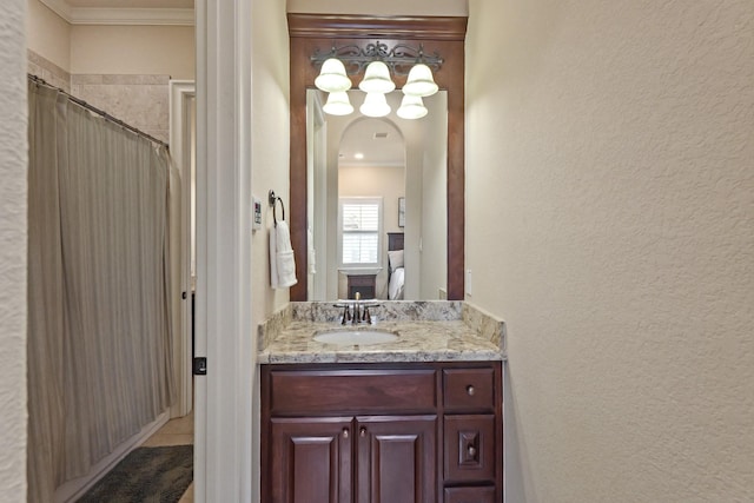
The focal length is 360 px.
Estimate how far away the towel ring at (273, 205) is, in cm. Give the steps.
Endpoints: (268, 190), (276, 222)
Real span ≈ 14.5 cm
Apparent span = √((276 − 268)² + (222 − 190)²) = 33 px
Distance = focal length × real span ÷ apparent span = 360 × 14.5 ÷ 33 = 158.2 cm
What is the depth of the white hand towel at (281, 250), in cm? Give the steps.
Endpoints: (279, 220), (284, 288)
Real span ≈ 29.3 cm
Apparent span = √((284 − 279)² + (288 − 220)²) = 68 px
Distance = focal length × real span ÷ apparent span = 360 × 29.3 ÷ 68 = 155.1 cm
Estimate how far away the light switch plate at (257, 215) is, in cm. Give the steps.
Endpoints: (254, 196), (254, 231)
Real span ≈ 12.7 cm
Apparent span = 231 − 196 = 35 px
Distance = focal length × real span ÷ apparent span = 360 × 12.7 ÷ 35 = 130.6 cm
